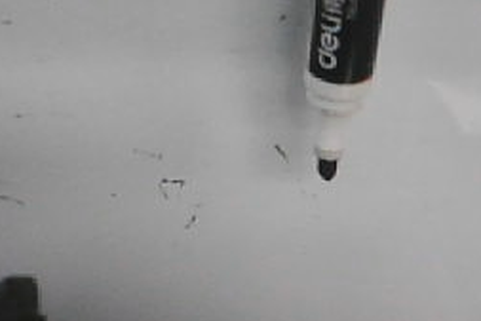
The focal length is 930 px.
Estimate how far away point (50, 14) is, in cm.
21.0
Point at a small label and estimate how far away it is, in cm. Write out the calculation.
Position in the image: (348, 8)
Edges: (314, 16), (378, 24)
Span in the image = √((378 - 314)² + (24 - 16)²) = 64 px
Actual span ≈ 1.3 cm
Depth = focal length × actual span / span in the image = 930 × 1.3 / 64 = 18.9 cm
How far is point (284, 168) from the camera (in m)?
0.235
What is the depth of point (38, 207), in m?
0.243
